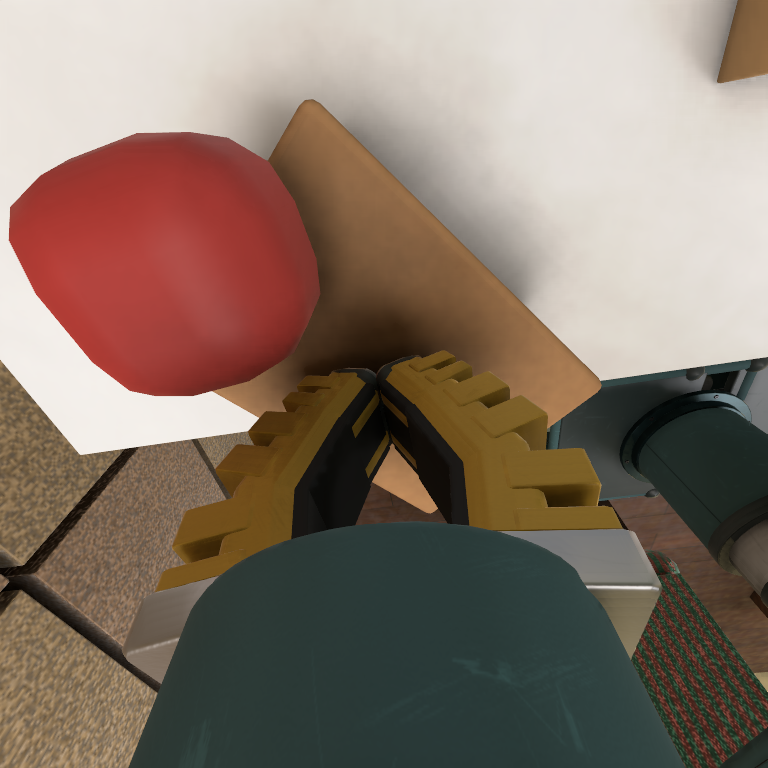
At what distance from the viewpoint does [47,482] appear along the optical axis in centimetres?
40.3

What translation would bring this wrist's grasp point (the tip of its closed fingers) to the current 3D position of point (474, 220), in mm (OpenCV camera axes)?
(47, -97, 70)

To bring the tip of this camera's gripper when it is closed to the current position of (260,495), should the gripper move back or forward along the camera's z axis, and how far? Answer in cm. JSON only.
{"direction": "back", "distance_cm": 4.1}

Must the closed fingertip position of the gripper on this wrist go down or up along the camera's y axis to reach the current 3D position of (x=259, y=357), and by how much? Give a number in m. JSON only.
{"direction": "up", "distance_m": 0.016}

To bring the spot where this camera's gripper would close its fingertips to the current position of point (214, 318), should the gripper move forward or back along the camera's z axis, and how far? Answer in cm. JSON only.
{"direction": "back", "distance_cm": 5.4}

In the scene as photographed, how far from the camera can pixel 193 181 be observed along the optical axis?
0.057 m

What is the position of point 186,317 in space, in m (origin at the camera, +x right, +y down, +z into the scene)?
(-0.034, -0.012, 0.062)

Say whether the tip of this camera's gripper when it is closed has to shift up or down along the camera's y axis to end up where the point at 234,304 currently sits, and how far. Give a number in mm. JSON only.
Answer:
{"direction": "up", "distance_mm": 25}

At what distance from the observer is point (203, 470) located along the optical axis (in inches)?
27.33

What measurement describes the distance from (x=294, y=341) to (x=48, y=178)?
0.047 m

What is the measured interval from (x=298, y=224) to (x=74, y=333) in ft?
0.163

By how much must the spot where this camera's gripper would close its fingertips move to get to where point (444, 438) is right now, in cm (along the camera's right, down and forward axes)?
(1.4, 0.2, -3.5)

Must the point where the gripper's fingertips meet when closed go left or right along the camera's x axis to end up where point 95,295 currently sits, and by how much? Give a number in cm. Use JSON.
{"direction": "left", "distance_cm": 4.9}

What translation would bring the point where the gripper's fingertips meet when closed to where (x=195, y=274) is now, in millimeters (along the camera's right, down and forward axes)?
(-32, -29, -58)

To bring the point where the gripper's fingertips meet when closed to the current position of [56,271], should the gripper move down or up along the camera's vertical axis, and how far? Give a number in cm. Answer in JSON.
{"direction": "up", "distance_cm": 3.0}

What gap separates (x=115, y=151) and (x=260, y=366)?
0.041 metres

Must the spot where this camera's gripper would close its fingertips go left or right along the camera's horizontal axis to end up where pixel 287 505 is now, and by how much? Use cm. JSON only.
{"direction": "left", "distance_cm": 2.1}

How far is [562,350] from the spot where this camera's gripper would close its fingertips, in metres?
0.069

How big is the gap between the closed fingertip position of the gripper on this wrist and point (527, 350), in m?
0.057

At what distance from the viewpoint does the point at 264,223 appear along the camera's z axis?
2.59 inches
